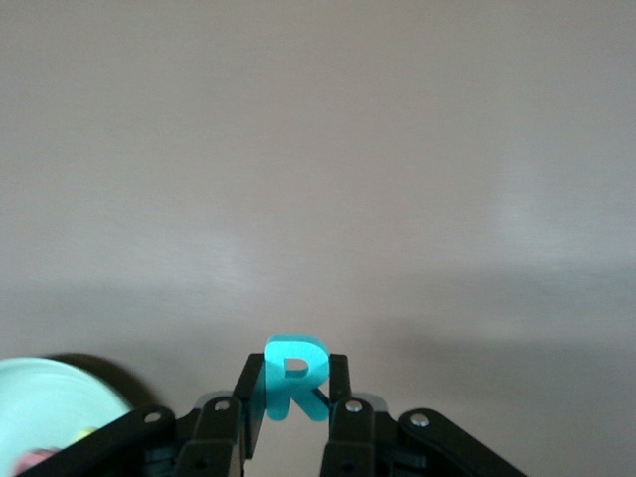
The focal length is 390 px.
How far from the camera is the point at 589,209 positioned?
0.899 ft

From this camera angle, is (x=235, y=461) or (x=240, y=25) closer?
(x=235, y=461)

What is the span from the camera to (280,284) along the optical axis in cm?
29.2

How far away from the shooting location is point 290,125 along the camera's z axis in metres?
0.302

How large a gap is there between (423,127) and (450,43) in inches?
2.79

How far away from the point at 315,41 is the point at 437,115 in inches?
4.51

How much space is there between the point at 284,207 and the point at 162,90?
14.4 centimetres

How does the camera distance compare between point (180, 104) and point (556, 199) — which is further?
point (180, 104)

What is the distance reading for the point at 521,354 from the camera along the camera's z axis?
0.884ft

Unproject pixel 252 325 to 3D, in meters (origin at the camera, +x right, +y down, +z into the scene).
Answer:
(-0.052, 0.062, 0.291)

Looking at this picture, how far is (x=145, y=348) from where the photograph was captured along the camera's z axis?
0.298 metres

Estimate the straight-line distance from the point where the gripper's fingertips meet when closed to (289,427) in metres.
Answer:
0.139

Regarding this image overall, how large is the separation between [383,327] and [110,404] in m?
0.209

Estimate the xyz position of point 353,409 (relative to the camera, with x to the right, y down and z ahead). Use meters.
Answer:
(0.010, 0.050, 0.115)

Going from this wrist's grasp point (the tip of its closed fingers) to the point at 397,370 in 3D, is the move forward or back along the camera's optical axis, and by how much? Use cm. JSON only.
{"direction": "forward", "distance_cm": 11.3}

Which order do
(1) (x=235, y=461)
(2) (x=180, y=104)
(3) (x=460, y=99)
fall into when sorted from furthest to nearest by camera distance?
(2) (x=180, y=104) → (3) (x=460, y=99) → (1) (x=235, y=461)

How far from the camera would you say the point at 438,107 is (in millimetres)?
292

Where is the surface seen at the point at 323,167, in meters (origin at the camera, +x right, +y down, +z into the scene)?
(0.002, -0.058, 0.297)

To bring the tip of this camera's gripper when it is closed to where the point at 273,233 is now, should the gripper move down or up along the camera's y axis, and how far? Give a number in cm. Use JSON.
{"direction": "up", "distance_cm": 7.0}

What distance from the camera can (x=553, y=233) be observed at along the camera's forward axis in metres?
0.275

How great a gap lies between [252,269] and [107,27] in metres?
0.246

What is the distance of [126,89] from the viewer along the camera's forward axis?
12.60 inches

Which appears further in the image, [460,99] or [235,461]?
[460,99]

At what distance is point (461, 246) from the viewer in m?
0.280

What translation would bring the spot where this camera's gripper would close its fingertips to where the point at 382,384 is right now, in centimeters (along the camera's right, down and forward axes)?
(5.4, 4.0, 11.3)

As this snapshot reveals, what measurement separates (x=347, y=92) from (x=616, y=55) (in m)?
0.199

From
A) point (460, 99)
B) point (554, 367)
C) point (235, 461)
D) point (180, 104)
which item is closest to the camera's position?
point (235, 461)
